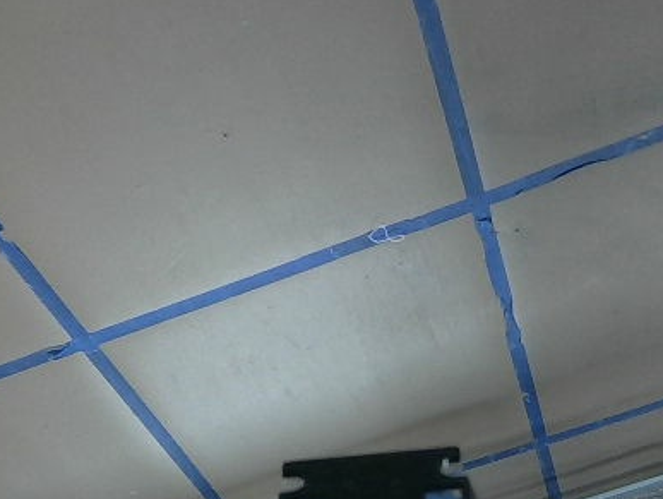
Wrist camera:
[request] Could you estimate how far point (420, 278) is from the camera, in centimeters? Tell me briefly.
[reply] The camera is separated from point (420, 278) by 46.9 centimeters.
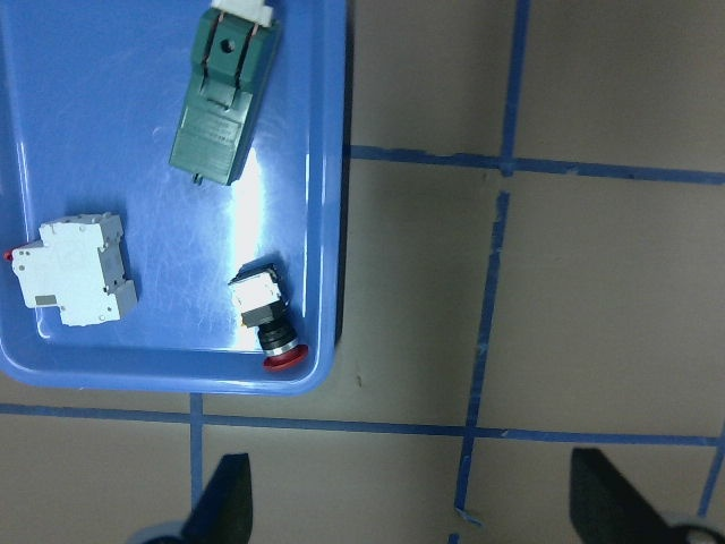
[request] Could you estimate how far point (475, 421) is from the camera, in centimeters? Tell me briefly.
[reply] The camera is separated from point (475, 421) by 47.0 centimeters.
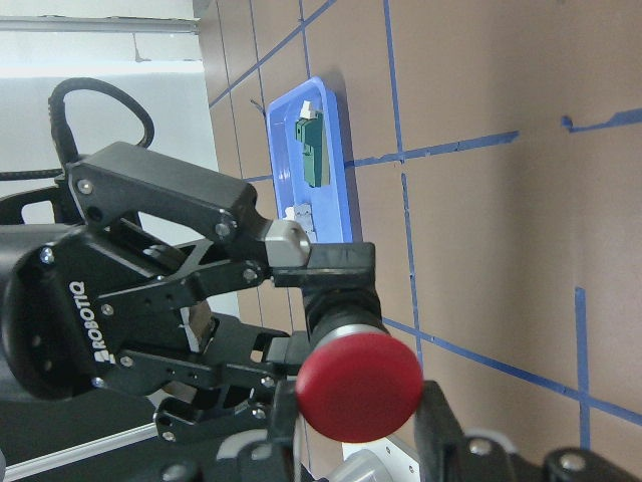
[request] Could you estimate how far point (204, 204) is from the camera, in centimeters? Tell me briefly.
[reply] The camera is separated from point (204, 204) by 15.9 centimeters.
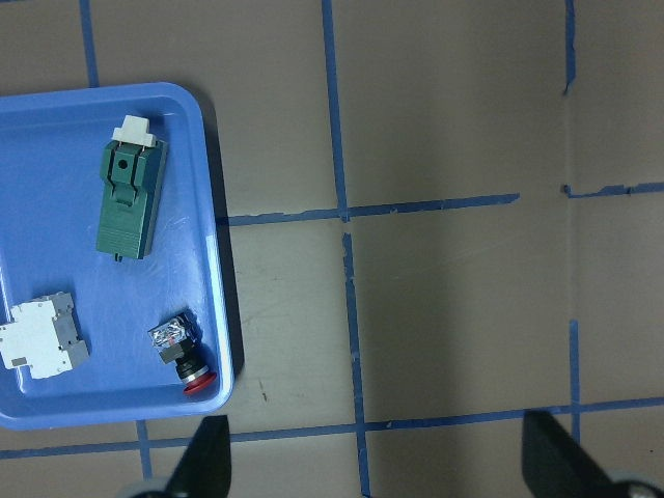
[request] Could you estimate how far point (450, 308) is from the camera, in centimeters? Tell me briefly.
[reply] The camera is separated from point (450, 308) by 52.0 centimeters.
